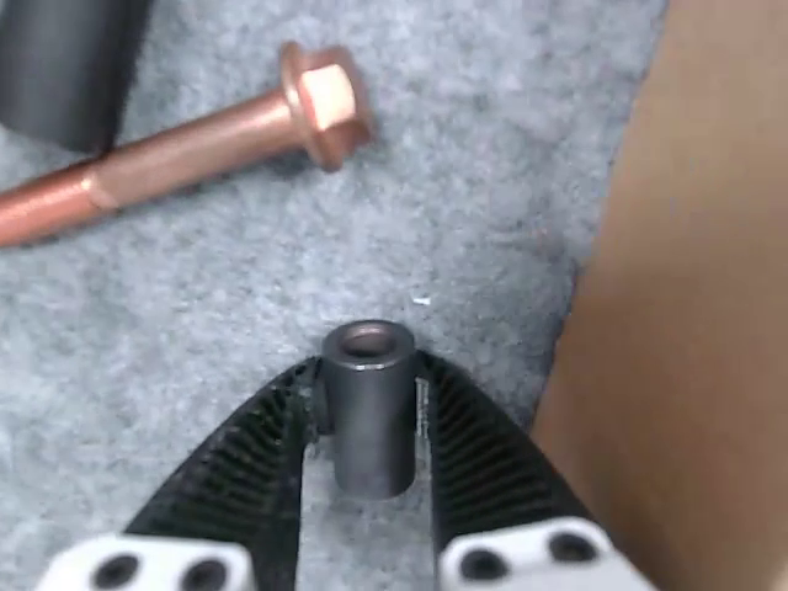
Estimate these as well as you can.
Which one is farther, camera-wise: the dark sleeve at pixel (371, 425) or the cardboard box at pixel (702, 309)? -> The dark sleeve is farther.
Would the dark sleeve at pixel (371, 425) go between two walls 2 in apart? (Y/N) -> Y
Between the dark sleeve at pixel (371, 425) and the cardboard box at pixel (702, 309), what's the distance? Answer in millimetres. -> I'd say 60 mm.
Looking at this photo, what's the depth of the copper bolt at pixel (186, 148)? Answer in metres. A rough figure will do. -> It's about 0.09 m away.
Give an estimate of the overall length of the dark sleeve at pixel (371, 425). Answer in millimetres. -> I make the dark sleeve at pixel (371, 425) about 37 mm.
